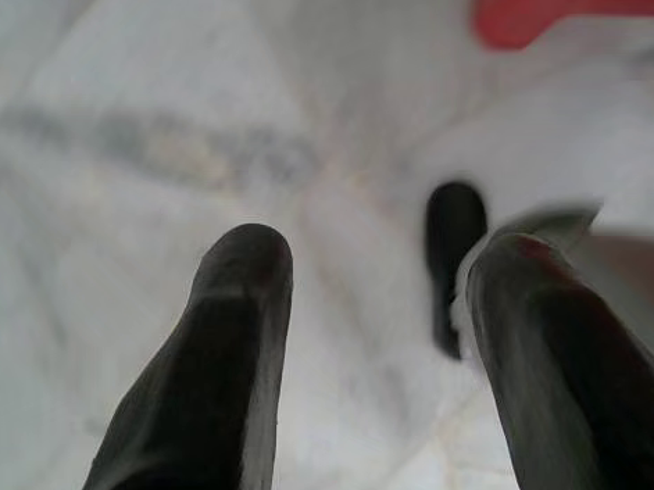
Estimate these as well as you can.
Operator: is point [224, 331] nearer to camera compared to point [85, 147]
Answer yes or no.
Robot: yes
Operator: How far does the camera sit from point [408, 429]? No need to be exact. Reply in plain English.
Robot: 26 inches or so.
Operator: What's the straight distance from point [451, 90] over to point [213, 160]? No need to be exact. Reply in plain English.
Robot: Around 11 inches.
Operator: Quick check: how far is point [84, 293] from point [510, 139]? No need to be exact. Reply in plain English.
Robot: Looks like 21 inches.
Operator: How far does the camera sit from point [213, 160]? No need to be exact. Reply in plain English.
Robot: 26 inches or so.
Operator: Less than 10 inches between the lens and point [451, 90]? Answer yes or no.
Robot: no
Operator: Please estimate how far point [85, 147] lies from point [408, 429]. No need to be exact. Reply in plain English.
Robot: Best guess: 20 inches.
Operator: i need the depth for point [510, 139]
No need to be exact. Reply in plain English.
Robot: It's roughly 24 inches from the lens.
